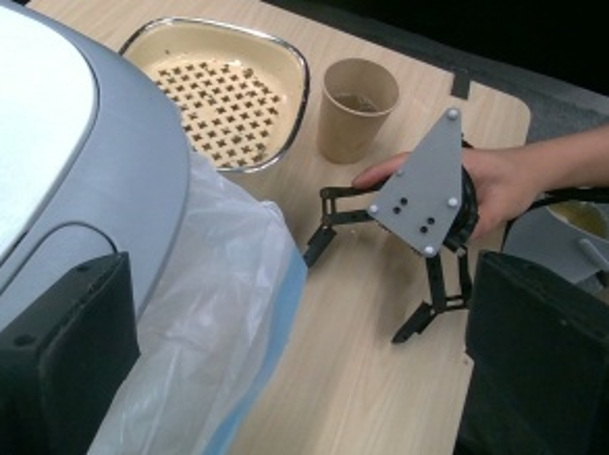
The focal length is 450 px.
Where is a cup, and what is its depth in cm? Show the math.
Position in the image: (360, 88)
Edge pixels: (352, 160), (363, 61)
Apparent span = √((363 - 352)² + (160 - 61)²) = 100 px
True span ≈ 9.3 cm
Depth = focal length · true span / apparent span = 450 · 9.3 / 100 = 41.9 cm
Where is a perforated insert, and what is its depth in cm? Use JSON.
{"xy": [229, 102], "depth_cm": 35.2}
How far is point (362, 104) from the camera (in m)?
0.452
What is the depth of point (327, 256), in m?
0.412
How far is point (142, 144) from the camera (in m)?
0.144
